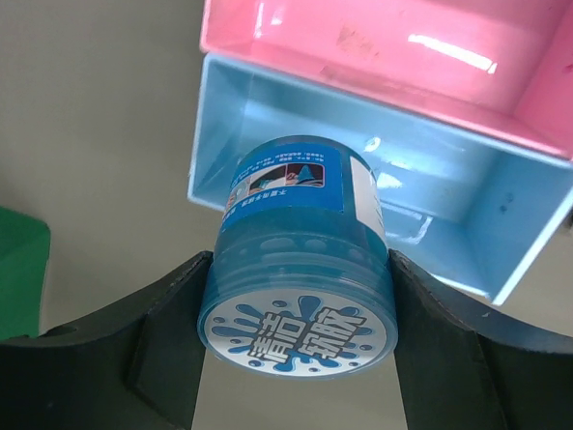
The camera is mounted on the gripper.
> What's the distance from my viewpoint to the pink bin near column 399, row 48?
0.208 m
> Quick one: depth of the blue jar near column 298, row 289?
0.100 m
> Can you tell me which is farther away, point column 181, row 12 or point column 334, row 181?
Point column 181, row 12
> Next, the distance between the pink bin near column 399, row 48 and the blue jar near column 298, row 289.
0.167 m
